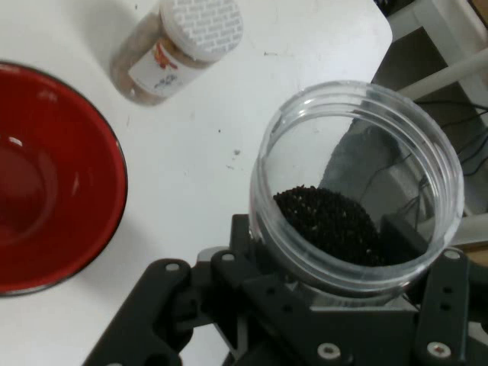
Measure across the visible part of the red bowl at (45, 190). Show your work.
Actual size ≈ 13.7 cm
Edges: (63, 82), (63, 280)
Size in the image = 280 − 82 = 198 px
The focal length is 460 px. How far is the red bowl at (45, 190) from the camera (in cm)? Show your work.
Distance = focal length × actual size ÷ size in the image = 460 × 13.7 ÷ 198 = 31.8 cm
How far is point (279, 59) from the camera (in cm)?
56.0
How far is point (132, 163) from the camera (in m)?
0.41
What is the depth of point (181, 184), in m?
0.44
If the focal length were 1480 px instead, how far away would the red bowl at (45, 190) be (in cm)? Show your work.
Distance = focal length × actual size ÷ size in the image = 1480 × 13.7 ÷ 198 = 102.4 cm
